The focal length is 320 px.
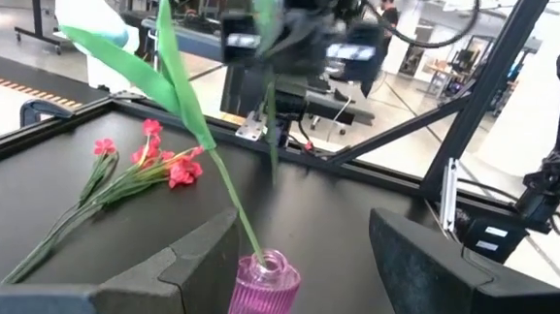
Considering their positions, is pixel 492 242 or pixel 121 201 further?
pixel 492 242

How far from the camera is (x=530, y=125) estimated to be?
11.002 feet

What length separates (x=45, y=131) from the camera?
20.49 inches

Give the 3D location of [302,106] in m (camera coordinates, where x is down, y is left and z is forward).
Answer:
(-0.103, -0.045, 0.641)

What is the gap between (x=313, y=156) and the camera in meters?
0.684

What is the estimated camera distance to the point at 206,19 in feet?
3.695

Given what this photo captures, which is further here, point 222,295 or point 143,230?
point 143,230

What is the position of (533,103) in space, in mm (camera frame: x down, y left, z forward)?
(-568, -2676, 3315)

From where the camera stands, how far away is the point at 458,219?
0.693 meters

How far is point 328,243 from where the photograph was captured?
18.24 inches

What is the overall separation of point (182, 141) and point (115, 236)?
29.4 cm

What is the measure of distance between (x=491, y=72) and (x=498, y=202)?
0.325 m

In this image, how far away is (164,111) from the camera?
0.703 metres

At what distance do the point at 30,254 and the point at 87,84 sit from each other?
322.0 cm

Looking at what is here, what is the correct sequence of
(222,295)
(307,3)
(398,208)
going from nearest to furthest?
(222,295) → (307,3) → (398,208)

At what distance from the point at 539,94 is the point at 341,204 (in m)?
3.819

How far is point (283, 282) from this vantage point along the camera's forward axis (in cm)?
27.8

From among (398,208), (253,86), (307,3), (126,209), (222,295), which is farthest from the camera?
(253,86)

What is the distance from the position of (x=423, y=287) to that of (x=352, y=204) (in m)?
0.524

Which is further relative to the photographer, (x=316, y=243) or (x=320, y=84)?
(x=320, y=84)

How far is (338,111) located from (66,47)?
12.815 feet

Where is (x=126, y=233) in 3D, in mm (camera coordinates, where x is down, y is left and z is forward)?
(93, 187, 378)

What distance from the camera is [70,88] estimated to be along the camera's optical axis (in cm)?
283.3
